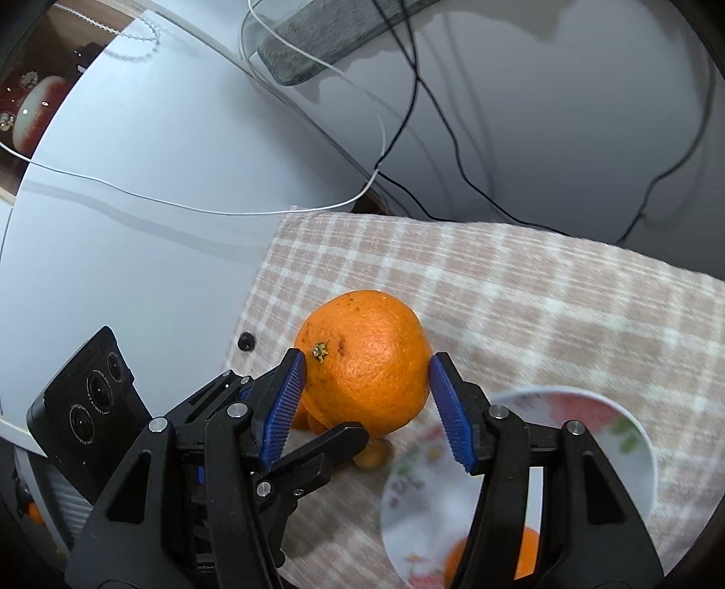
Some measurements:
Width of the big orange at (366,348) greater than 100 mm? nope
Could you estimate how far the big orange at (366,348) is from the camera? I'd estimate 111 mm.
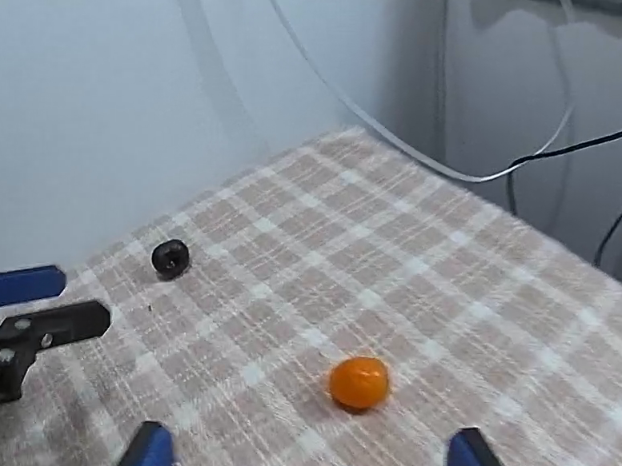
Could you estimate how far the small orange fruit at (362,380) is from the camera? I'd estimate 219 mm.
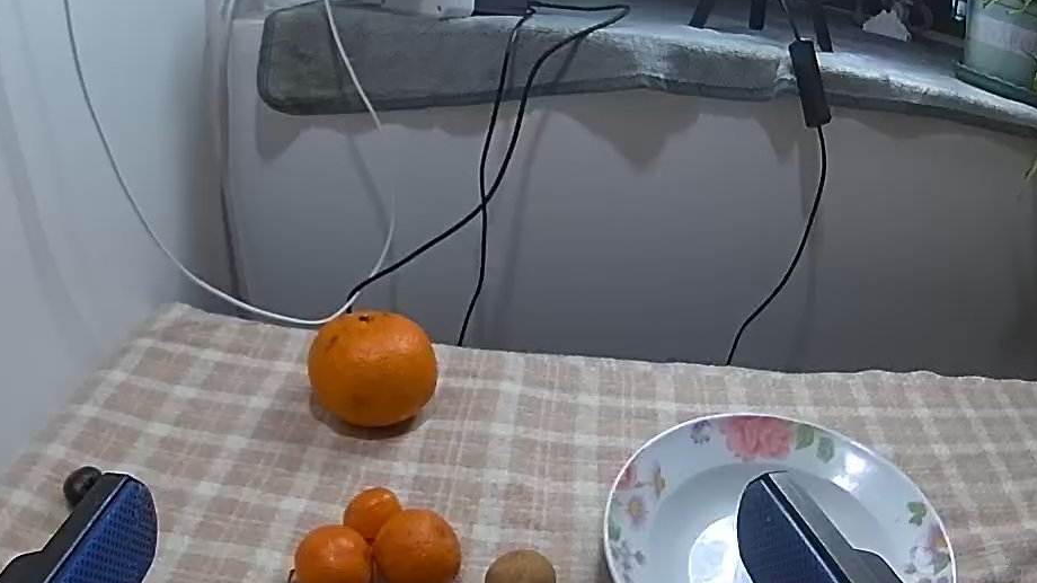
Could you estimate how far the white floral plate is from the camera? I'd estimate 315 mm.
